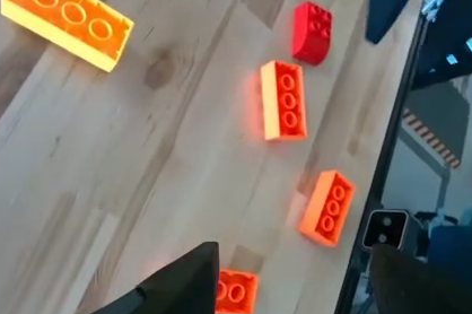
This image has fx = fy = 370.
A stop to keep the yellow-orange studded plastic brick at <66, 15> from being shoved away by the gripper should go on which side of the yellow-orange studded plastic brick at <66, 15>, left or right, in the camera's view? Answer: left
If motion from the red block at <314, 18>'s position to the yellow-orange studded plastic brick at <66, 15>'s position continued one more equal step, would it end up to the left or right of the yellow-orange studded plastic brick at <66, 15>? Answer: left
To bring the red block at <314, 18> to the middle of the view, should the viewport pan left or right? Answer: right
